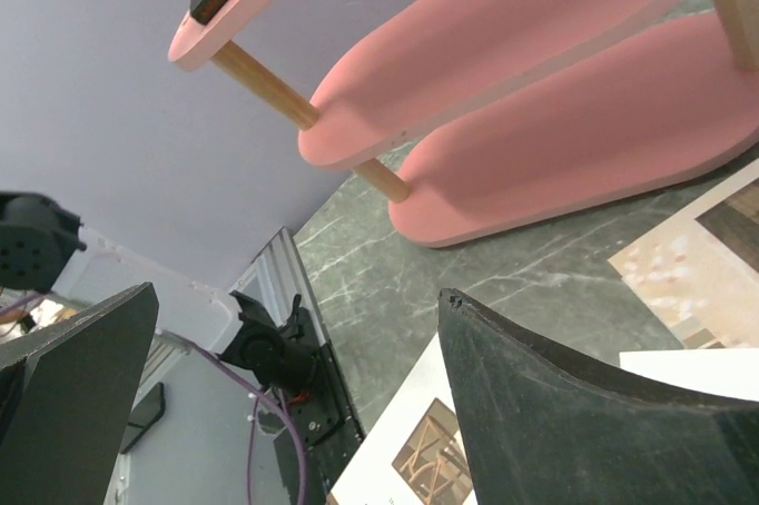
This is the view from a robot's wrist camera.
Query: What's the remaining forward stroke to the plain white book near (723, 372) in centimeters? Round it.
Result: 3
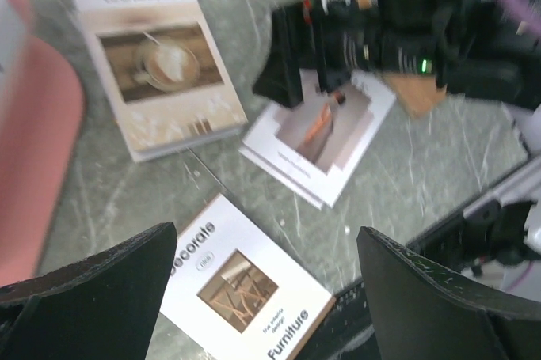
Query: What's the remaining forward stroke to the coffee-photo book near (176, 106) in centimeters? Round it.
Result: 28
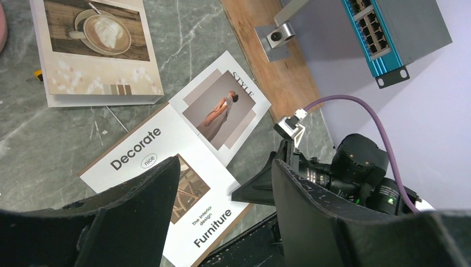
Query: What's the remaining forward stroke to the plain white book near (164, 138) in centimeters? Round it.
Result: 14
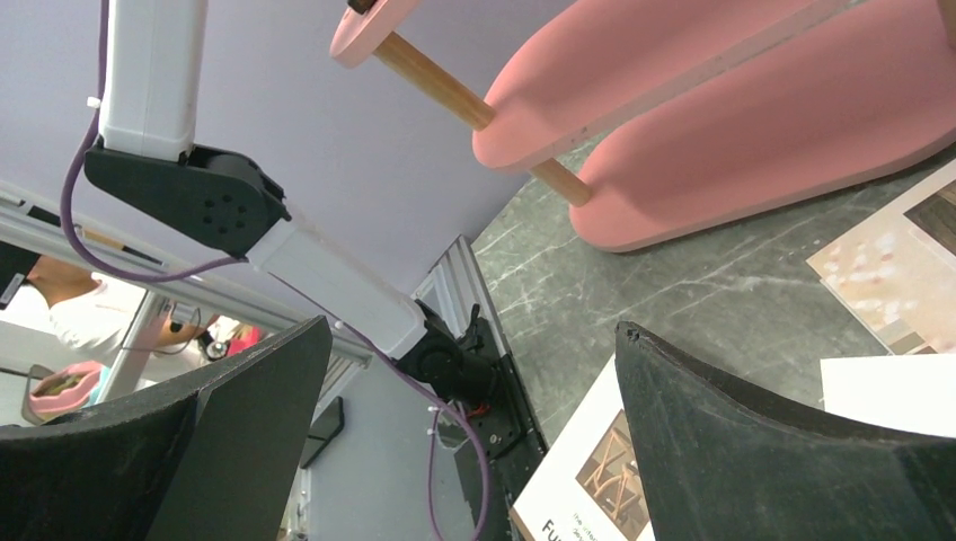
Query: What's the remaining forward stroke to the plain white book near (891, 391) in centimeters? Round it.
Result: 3
